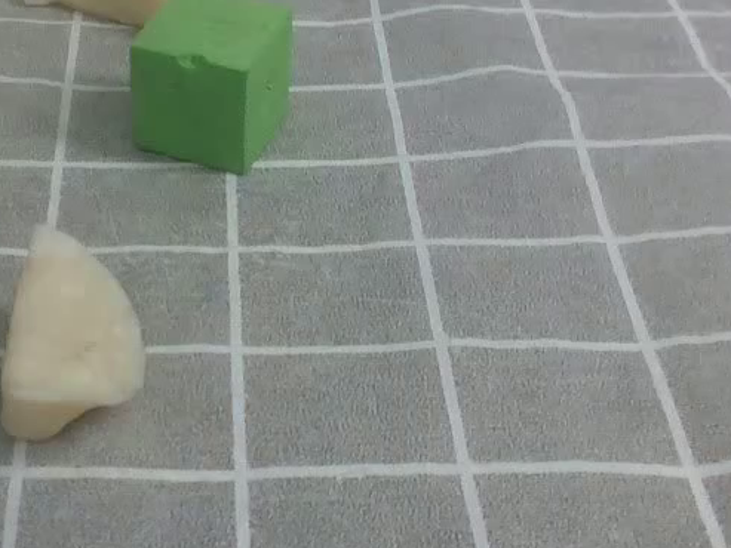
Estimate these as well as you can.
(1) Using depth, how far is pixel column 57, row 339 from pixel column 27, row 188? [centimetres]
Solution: 8.8 cm
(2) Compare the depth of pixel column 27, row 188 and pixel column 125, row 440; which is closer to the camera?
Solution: Pixel column 125, row 440
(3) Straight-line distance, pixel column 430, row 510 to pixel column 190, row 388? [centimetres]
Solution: 6.3 cm
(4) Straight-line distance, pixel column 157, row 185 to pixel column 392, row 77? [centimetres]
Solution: 8.7 cm
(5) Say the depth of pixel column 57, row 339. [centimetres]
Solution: 28.5 cm
